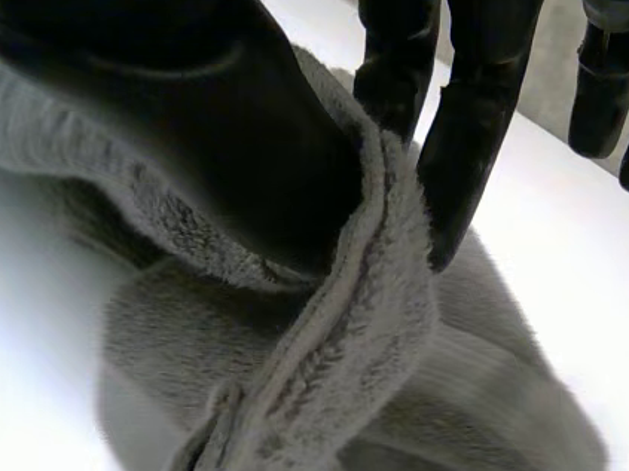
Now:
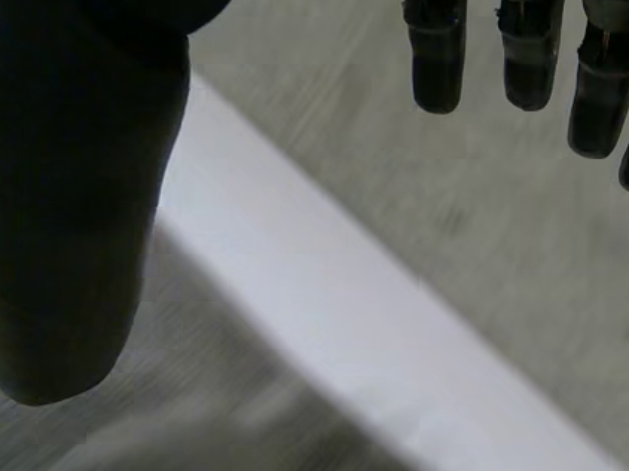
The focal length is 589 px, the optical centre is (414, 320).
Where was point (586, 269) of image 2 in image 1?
out of view
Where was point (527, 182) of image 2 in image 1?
out of view
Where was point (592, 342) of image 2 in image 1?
out of view
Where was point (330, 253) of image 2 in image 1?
[566, 186]
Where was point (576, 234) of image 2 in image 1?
out of view
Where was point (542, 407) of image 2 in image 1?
out of view
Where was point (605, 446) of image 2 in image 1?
out of view
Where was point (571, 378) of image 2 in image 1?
out of view
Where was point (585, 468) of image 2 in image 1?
out of view
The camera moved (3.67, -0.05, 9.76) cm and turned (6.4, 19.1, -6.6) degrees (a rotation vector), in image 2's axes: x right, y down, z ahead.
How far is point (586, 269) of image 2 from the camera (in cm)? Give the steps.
Match in image 1: out of view, so can't triangulate
Depth by eye ≈ 55.8 cm
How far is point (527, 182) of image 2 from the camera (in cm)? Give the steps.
Match in image 1: out of view, so can't triangulate
Depth by eye ≈ 56.7 cm
